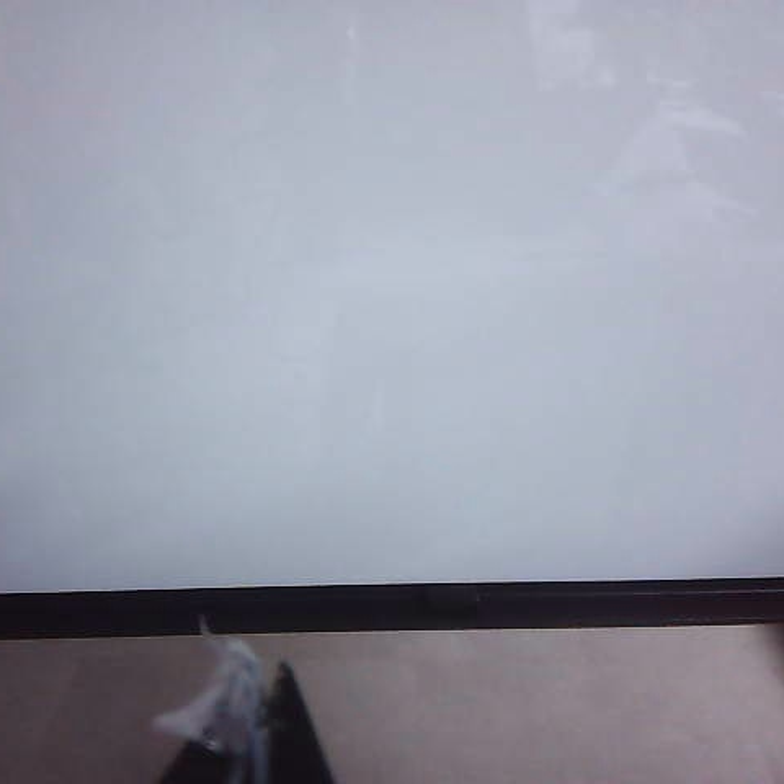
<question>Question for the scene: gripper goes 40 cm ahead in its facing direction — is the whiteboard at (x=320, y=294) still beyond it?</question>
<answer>No.</answer>
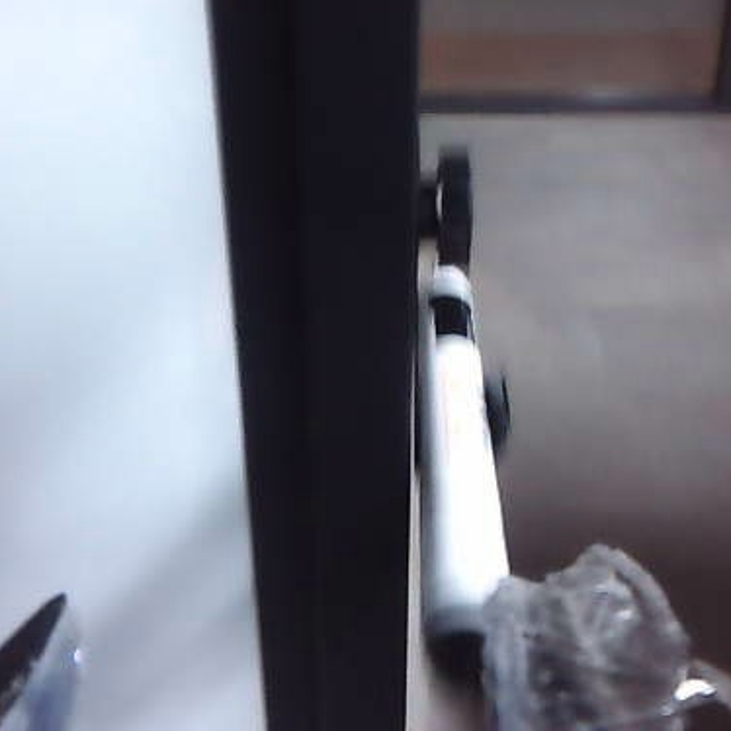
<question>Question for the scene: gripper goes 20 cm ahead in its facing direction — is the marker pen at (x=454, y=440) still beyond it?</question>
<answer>No.</answer>
